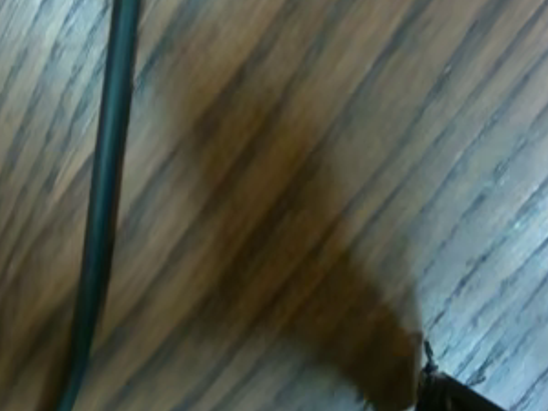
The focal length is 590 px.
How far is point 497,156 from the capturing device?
95 mm

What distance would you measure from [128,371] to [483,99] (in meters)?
0.072

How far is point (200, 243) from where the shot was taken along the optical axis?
9.6 cm

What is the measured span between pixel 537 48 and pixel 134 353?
3.11 inches

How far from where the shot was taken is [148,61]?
8.7cm

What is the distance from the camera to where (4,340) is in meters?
0.099

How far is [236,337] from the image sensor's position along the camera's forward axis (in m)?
0.101

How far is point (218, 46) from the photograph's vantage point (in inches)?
3.42

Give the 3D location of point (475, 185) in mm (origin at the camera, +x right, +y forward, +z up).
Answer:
(30, 96, 3)

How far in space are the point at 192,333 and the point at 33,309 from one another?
0.090 feet

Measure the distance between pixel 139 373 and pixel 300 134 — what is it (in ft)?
0.163

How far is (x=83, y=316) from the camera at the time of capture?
98mm

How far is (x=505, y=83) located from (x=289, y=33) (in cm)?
3.2

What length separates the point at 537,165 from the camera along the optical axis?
9.6 cm

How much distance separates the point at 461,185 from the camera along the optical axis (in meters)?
0.096

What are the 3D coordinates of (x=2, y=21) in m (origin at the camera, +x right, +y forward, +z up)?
(-0.041, 0.083, 0.028)

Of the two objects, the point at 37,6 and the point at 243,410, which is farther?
the point at 243,410

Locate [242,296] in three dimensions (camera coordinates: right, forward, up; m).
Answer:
(-0.006, 0.099, -0.015)

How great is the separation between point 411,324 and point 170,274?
0.133 feet
